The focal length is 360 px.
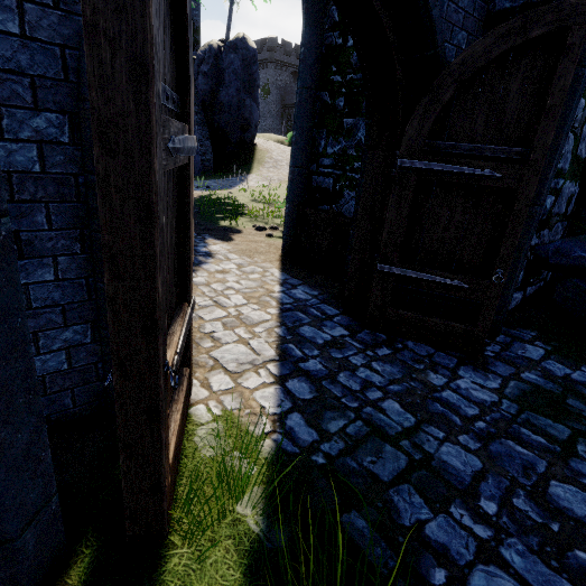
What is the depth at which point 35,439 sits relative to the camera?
1.55m

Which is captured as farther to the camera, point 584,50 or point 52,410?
point 584,50

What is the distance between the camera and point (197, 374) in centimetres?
344

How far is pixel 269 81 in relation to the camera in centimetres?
5562

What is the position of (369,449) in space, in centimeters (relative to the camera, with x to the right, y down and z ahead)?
(58, 120, 280)

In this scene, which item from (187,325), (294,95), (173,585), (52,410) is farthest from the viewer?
(294,95)

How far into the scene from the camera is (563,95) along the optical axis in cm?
321

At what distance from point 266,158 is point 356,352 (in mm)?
25217

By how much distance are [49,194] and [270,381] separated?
7.65 ft

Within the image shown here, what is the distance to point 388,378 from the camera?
3.73 metres

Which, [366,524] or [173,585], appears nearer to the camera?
[173,585]

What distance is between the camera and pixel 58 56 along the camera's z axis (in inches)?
76.6

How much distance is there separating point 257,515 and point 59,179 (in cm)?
237

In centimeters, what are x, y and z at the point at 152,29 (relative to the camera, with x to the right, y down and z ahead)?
(-45, -84, 111)

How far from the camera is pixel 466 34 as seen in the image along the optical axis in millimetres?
4052

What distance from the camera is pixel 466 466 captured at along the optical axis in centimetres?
275

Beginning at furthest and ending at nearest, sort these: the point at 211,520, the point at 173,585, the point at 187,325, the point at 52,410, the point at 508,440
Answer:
the point at 508,440 > the point at 52,410 > the point at 187,325 > the point at 211,520 > the point at 173,585

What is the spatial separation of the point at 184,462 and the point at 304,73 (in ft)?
20.9

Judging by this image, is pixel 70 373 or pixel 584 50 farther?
pixel 584 50

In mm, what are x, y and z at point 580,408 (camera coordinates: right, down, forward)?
(2697, 1077, 3435)

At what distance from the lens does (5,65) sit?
183 centimetres

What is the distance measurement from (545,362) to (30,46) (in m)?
5.29

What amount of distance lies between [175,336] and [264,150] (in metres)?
28.5
